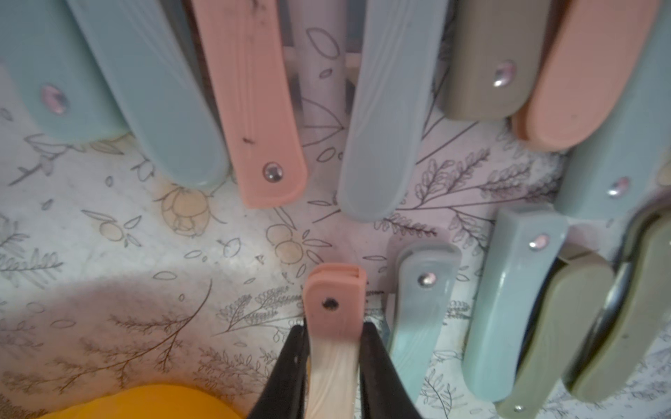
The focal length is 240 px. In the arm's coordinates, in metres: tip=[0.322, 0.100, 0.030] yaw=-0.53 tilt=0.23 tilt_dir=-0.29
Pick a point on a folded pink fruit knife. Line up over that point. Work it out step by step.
Folded pink fruit knife: pixel (334, 304)
Where the gripper would land: (332, 342)
Gap right in the image ≈ 0.000 m
Gap up in the image ≈ 0.021 m
Image right, in the arm's axes = (cos(yaw), sin(yaw)) = (cos(-0.53), sin(-0.53)) = (0.863, -0.506)
Image up, in the arm's axes = (-sin(yaw), cos(yaw)) = (0.506, 0.863)
Move = gap right × image right + gap up × image up = 0.000 × (0.863, -0.506) + 0.021 × (0.506, 0.863) = (0.011, 0.018) m
Goal = tip + move = (0.322, 0.100) + (0.011, 0.018) = (0.333, 0.118) m
Distance to move = √(0.011² + 0.018²) = 0.021 m
Lined up to begin with (within 0.02 m)? 0.021 ≥ 0.02, so no
